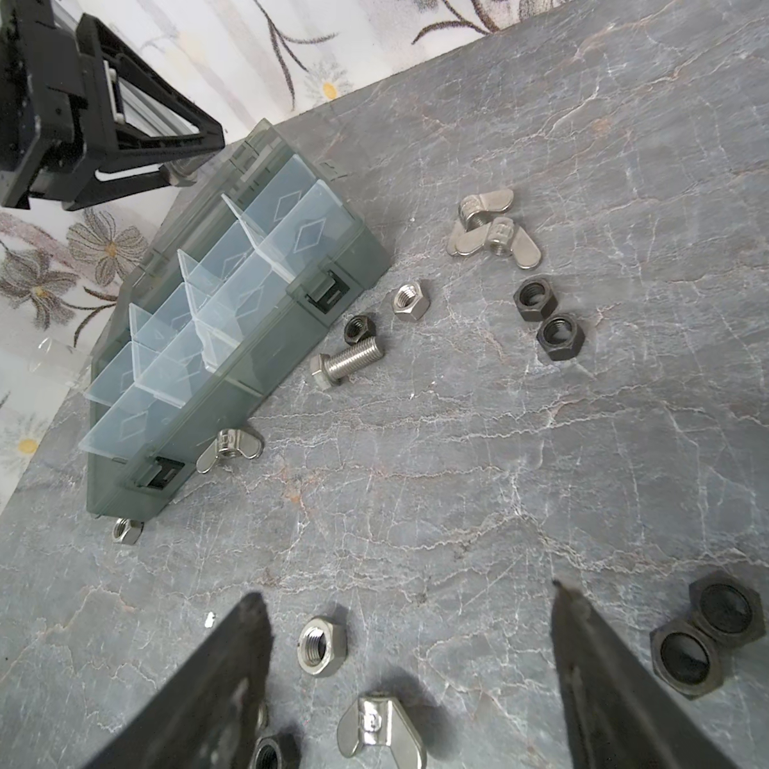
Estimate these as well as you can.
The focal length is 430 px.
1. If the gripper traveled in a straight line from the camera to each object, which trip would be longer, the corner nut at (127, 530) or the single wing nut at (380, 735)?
the corner nut
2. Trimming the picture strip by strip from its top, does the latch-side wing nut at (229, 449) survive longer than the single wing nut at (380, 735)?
no
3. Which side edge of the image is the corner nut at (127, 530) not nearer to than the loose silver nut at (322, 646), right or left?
right
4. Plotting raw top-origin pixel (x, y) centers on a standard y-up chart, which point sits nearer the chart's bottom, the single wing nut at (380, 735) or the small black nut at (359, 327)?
the small black nut
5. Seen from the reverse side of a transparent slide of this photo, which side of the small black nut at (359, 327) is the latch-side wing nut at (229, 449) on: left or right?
right
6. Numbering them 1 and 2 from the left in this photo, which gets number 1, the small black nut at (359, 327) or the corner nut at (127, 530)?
the corner nut
